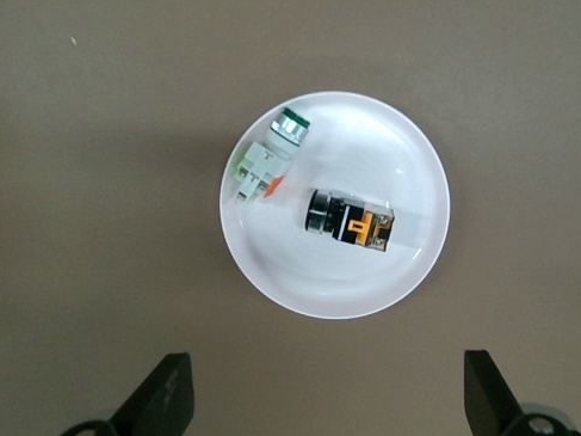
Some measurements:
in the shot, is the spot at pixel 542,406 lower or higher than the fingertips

lower

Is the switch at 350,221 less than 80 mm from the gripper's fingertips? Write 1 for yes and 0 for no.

0

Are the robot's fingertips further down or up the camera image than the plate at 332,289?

down

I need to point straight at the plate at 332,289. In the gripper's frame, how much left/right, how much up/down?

left 9 mm; down 50 mm

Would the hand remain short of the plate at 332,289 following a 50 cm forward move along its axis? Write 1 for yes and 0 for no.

0

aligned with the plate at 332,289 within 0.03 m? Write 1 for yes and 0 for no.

0

